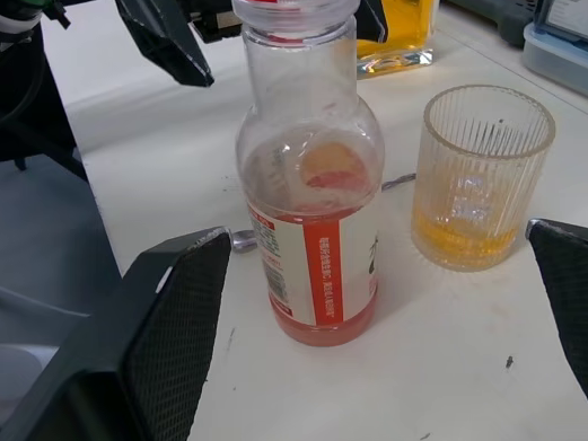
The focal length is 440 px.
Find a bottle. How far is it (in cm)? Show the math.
Location: (309, 143)
Edge pixels: (236, 145), (381, 138)
Span in pixels = √((381 − 236)² + (145 − 138)²) = 145 px
Real span ≈ 5.7 cm
Depth = focal length × real span / span in pixels = 440 × 5.7 / 145 = 17.3 cm
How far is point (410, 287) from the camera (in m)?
0.270
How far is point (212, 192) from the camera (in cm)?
32.7
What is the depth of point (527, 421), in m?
0.212
